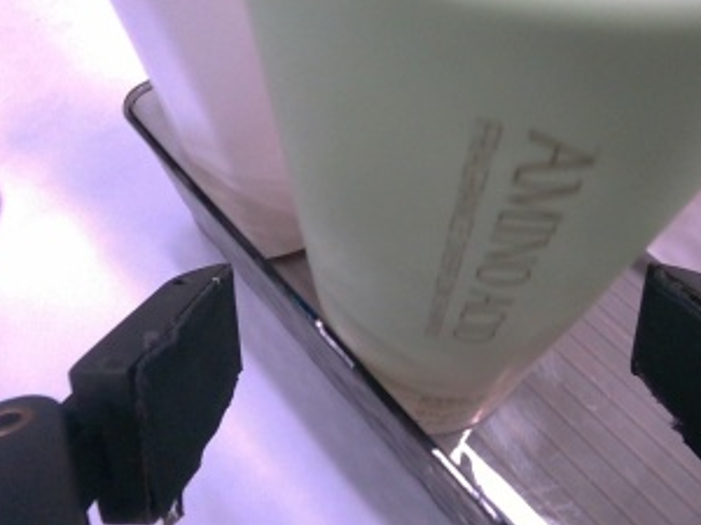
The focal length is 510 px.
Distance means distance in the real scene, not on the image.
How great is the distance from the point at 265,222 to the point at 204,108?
58 millimetres

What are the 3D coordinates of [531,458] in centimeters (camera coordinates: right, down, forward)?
(7.0, 7.5, 18.9)

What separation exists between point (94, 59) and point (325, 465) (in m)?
0.267

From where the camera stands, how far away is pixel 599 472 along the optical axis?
0.185 m

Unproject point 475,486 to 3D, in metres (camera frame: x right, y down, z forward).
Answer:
(0.030, 0.053, 0.118)

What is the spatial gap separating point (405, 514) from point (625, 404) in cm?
9.8

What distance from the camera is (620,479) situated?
0.601 ft

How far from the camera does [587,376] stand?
203 mm

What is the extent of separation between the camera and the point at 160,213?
0.255 m

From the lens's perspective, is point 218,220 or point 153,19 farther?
point 218,220

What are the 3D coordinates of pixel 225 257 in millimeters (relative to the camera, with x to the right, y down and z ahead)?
(-57, -2, 239)

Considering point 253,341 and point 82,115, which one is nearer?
point 253,341

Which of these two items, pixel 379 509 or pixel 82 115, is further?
pixel 82 115

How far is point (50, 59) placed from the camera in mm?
310

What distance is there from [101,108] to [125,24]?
0.168 m

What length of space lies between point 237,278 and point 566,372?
149 mm

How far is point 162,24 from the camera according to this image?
12.9cm

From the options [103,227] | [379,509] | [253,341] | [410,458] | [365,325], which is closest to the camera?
[365,325]

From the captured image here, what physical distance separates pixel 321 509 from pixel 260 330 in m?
0.076

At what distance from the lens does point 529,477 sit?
0.611ft

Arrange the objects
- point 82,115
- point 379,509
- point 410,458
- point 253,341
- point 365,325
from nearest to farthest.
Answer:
point 365,325 < point 410,458 < point 379,509 < point 253,341 < point 82,115

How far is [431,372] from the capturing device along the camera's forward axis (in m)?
0.116

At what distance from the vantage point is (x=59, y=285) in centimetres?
23.9
